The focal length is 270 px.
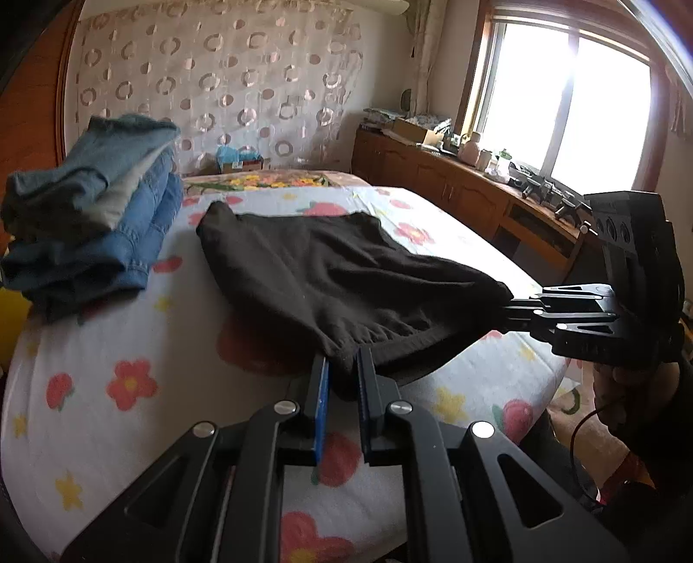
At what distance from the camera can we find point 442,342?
0.553 feet

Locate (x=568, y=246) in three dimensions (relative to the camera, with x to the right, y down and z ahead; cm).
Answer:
(106.4, -19.4, 91.8)

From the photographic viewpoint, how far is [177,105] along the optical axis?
1243mm

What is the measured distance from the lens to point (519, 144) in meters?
1.36

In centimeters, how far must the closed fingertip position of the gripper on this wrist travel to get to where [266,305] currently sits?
6.7

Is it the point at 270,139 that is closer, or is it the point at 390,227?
the point at 390,227

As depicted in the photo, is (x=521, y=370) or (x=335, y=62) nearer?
(x=521, y=370)

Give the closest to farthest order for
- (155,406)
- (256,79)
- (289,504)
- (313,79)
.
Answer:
(289,504) → (155,406) → (256,79) → (313,79)

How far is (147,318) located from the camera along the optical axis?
17.7cm

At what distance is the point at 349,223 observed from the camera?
34.6 centimetres

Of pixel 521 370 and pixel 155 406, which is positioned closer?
pixel 155 406

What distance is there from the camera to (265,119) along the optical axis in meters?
1.66

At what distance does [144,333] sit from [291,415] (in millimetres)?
172

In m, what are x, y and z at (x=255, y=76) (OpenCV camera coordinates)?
(-0.640, -1.518, 1.384)

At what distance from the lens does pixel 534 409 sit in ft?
0.56

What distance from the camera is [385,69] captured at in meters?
1.72

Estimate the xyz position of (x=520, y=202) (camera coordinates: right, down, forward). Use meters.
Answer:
(0.872, -0.419, 1.060)

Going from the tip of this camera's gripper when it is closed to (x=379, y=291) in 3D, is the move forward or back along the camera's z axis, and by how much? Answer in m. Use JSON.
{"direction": "forward", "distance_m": 0.097}

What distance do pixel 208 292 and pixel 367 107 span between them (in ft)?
7.66

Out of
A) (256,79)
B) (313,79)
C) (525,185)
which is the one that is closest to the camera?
(525,185)

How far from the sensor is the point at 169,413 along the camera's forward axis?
0.13 metres

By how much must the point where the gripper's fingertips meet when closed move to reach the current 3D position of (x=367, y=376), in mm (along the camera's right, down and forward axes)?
(9, -1, -34)

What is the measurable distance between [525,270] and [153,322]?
185.7 cm

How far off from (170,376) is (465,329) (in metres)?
0.21

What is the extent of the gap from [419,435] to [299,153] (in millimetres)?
2211

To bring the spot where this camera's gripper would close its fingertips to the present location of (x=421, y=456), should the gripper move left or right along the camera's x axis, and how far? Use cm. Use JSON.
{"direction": "right", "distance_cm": 1.9}

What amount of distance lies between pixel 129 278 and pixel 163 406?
12.2 centimetres
